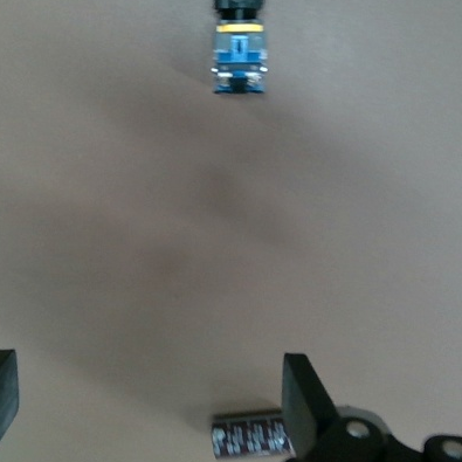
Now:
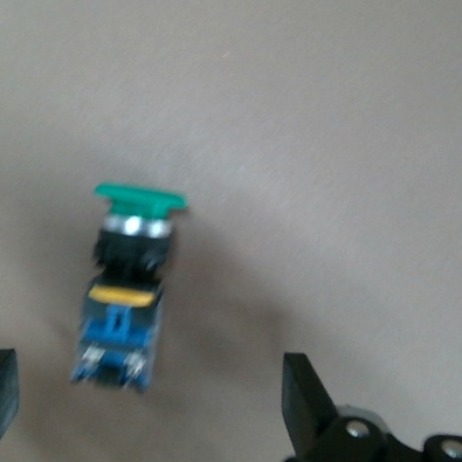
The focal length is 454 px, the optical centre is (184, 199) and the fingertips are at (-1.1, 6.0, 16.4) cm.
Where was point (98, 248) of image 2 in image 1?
[217, 0]
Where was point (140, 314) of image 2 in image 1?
[255, 40]
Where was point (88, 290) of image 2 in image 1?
[215, 30]
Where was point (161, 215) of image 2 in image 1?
out of view
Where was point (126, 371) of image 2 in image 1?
[249, 82]
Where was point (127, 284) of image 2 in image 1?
[241, 21]
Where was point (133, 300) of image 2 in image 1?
[249, 30]
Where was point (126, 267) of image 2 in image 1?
[239, 9]
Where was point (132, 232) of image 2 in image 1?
out of view
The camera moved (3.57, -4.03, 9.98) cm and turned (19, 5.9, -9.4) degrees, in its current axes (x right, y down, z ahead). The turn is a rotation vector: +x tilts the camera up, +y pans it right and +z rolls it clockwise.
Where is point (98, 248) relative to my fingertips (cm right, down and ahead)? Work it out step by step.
Same point in image 1: (217, 0)
Lens distortion: small
Without the rotation = (217, 0) rotated by (-19, -5.9, 9.4) degrees = (187, 165)
Shift in x = 187 - 98 = 89 px
Pixels from centre = 187 - 184 = 3 px
Depth = (focal length × move right - pixels from centre × move ahead) / shift = (454 × 3.57 - 3 × 9.98) / 89 = (1620.78 - 29.94) / 89 = 1590.84 / 89 = 17.9 cm
Right of the camera = (x - centre x) × depth / focal length = (98 - 184) × 17.9 / 454 = -3.4 cm
Down from the camera = (y - centre y) × depth / focal length = (248 - 199) × 17.9 / 454 = 1.9 cm
Offset = (right, down, depth) - fingertips = (-3.4, 1.9, 17.9) - (-1.1, 6.0, 16.4) = (-2.3, -4.1, 1.5) cm
Between the fingers? no
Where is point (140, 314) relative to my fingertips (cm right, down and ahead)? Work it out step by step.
Same point in image 1: (255, 40)
Lens distortion: small
Without the rotation = (255, 40) rotated by (-19, -5.9, 9.4) degrees = (216, 206)
Shift in y = 206 - 314 = -108 px
Pixels from centre = 206 - 199 = 7 px
Depth = (focal length × move down - pixels from centre × move ahead) / shift = (454 × (-4.03) - 7 × 9.98) / (-108) = (-1829.62 - 69.86) / (-108) = -1899.48 / (-108) = 17.6 cm
Right of the camera = (x - centre x) × depth / focal length = (140 - 184) × 17.6 / 454 = -1.7 cm
Down from the camera = (y - centre y) × depth / focal length = (314 - 199) × 17.6 / 454 = 4.5 cm
Offset = (right, down, depth) - fingertips = (-1.7, 4.5, 17.6) - (-1.1, 6.0, 16.4) = (-0.6, -1.5, 1.2) cm
Between the fingers? maybe
